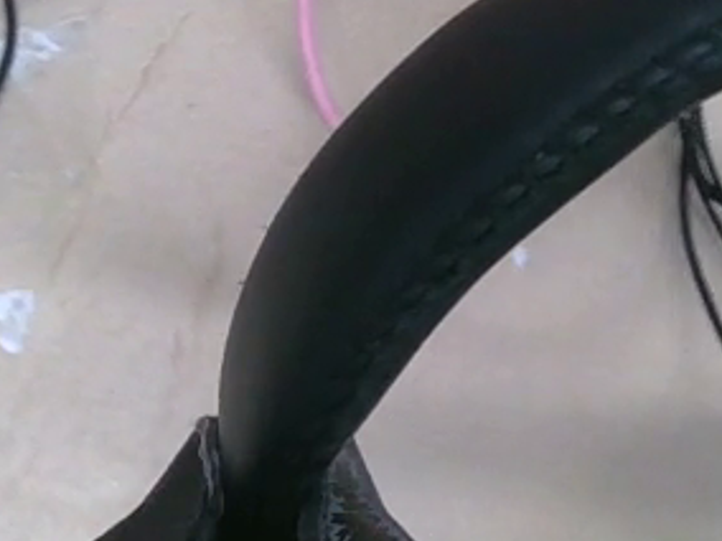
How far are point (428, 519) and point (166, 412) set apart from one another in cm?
9.0

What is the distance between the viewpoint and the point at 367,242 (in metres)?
0.099

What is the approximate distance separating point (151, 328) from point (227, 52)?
7.9 cm

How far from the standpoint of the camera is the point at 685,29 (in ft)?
0.297

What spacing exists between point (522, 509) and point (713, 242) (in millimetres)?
107

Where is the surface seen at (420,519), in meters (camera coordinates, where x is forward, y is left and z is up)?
(0.338, -0.018, -0.077)

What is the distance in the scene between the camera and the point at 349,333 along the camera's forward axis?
99 mm

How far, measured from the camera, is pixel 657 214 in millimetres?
352

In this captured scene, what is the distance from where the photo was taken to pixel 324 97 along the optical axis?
30.9 cm

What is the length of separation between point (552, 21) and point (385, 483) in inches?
9.93

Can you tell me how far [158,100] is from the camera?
0.972ft

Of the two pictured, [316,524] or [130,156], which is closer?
[316,524]

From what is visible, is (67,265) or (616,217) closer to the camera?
(67,265)

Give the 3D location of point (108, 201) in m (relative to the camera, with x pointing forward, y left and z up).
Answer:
(0.295, 0.069, 0.019)

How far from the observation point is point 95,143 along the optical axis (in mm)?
292

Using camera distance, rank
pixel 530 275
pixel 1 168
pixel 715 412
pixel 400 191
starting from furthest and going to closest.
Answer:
1. pixel 715 412
2. pixel 530 275
3. pixel 1 168
4. pixel 400 191

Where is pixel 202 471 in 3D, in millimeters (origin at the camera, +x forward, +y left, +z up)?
(120, 17, -22)

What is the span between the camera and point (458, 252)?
0.316 ft

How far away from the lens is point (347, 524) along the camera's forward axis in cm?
10.5

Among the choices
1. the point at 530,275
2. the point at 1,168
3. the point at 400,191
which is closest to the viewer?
the point at 400,191

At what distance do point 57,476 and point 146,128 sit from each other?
9.9 cm

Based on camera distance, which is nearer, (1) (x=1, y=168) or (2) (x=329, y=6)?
(1) (x=1, y=168)

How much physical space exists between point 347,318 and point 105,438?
0.220 m
